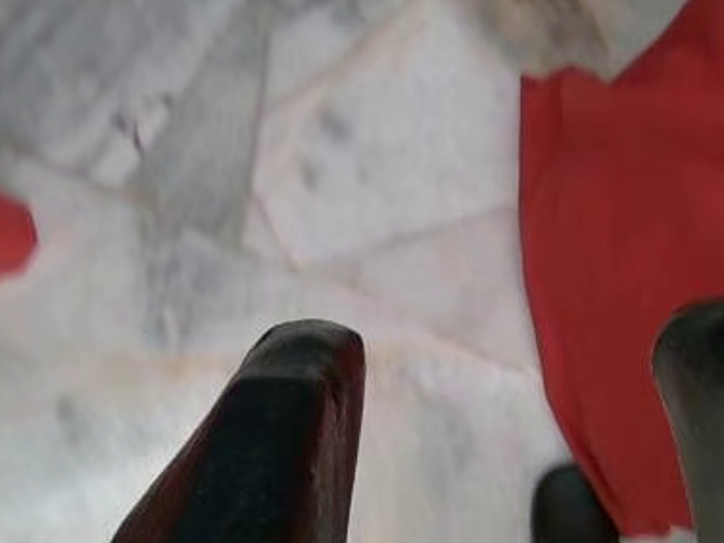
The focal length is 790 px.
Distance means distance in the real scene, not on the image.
Measure the spot at pixel [212, 238] to the spot at pixel [96, 384], straight line. Answer: 6.3 inches
Measure the spot at pixel [598, 10] to the spot at pixel [12, 499], straight line. Answer: 26.2 inches
Measure the spot at pixel [423, 321] to the spot at pixel [621, 482], straight line. Answer: 8.3 inches
How far into the scene is the spot at pixel [598, 10], counting from the camera? Answer: I'd estimate 26.4 inches.
For the spot at pixel [212, 238] and the spot at pixel [621, 482], whose distance to the camera is larger? Answer: Farther: the spot at pixel [212, 238]
The spot at pixel [12, 499]: more than 60 inches from the lens or not? Answer: Nope.
distance camera the spot at pixel [96, 384] Answer: I'd say 27.7 inches.
Could you estimate how far the spot at pixel [465, 505] is from the camera? Answer: 24.5 inches, roughly.
